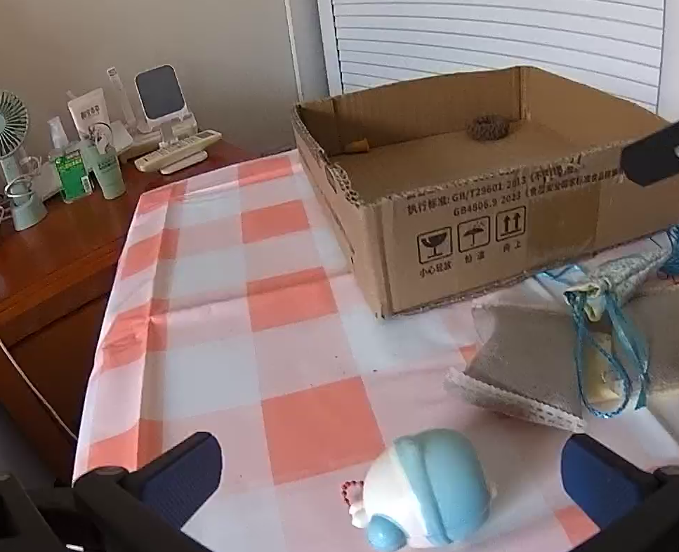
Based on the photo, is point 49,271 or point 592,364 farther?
point 49,271

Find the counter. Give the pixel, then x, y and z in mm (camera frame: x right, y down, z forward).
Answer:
(300, 403), at (-21, 66, 268)

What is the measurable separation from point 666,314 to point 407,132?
0.339 m

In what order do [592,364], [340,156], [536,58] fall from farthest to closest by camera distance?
1. [536,58]
2. [340,156]
3. [592,364]

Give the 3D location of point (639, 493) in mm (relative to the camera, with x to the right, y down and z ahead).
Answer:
(59, 43, 84)

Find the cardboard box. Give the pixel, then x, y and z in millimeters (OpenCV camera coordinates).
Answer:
(537,220), at (117, -34, 296)

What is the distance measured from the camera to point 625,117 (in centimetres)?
37.1

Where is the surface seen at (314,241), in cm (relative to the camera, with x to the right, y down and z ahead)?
(-1.9, -2.7, 39.9)

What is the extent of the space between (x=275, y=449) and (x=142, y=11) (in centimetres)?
90.4

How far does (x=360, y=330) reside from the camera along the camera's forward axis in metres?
0.307

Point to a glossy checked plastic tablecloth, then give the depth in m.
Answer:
[229, 291], 0.358 m

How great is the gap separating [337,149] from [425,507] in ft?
1.281

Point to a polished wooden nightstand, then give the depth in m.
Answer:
(47, 263), 0.578 m

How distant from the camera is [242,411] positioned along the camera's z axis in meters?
0.268

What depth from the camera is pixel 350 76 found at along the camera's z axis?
1.052m

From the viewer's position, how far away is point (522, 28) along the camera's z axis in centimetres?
66.1

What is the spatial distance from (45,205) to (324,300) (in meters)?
0.631

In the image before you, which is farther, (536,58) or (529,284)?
(536,58)

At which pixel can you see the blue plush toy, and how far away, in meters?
[427,497], 0.168 meters

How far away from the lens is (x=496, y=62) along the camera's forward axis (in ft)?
2.404

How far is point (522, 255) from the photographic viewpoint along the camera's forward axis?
1.010ft

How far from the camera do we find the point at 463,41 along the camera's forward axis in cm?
76.7
